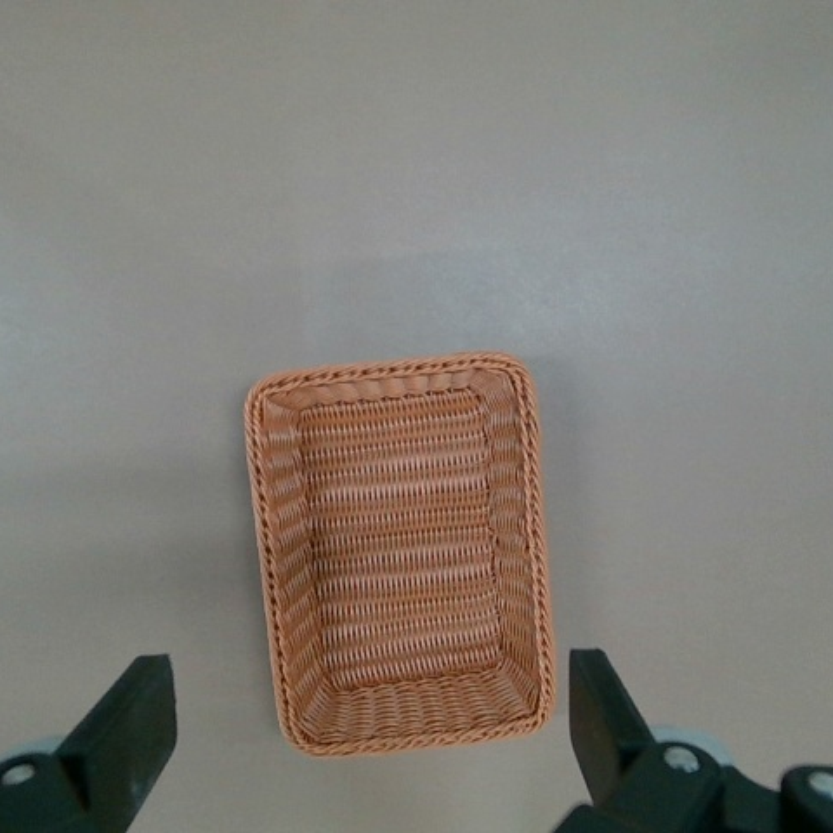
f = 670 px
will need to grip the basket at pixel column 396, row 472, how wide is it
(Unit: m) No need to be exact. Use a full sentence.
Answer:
For the basket at pixel column 396, row 472, the width is 0.24 meters.
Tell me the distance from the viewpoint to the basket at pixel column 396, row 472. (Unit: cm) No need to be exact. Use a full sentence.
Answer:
In camera coordinates, the basket at pixel column 396, row 472 has a depth of 62 centimeters.
